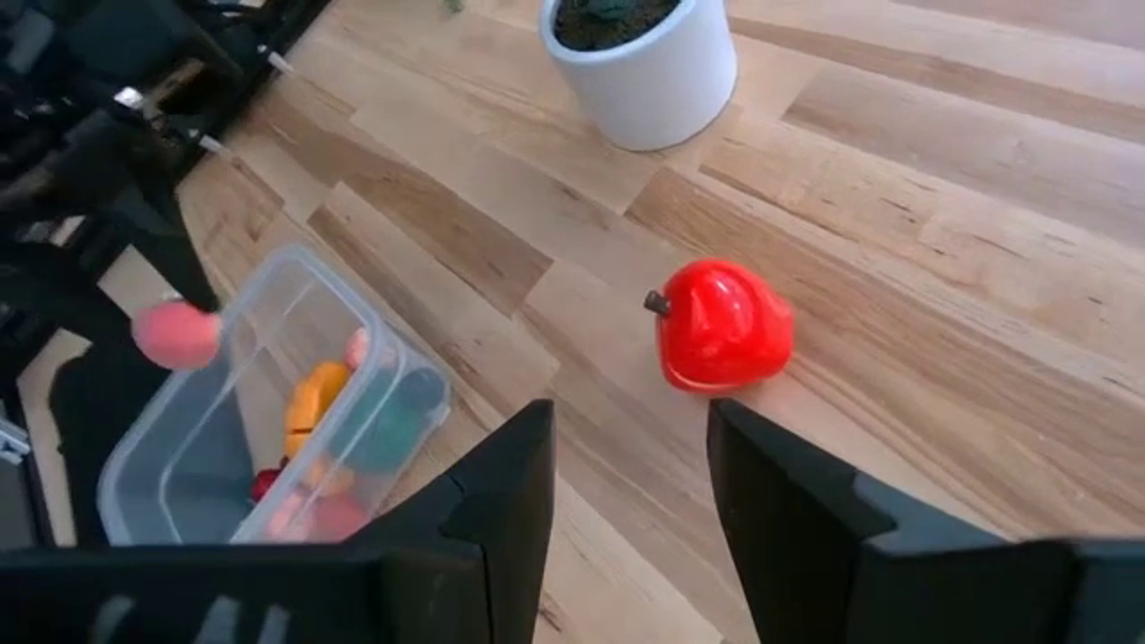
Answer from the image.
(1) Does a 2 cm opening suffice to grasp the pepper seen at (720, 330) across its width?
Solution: no
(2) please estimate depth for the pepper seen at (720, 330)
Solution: The depth is 235 mm.
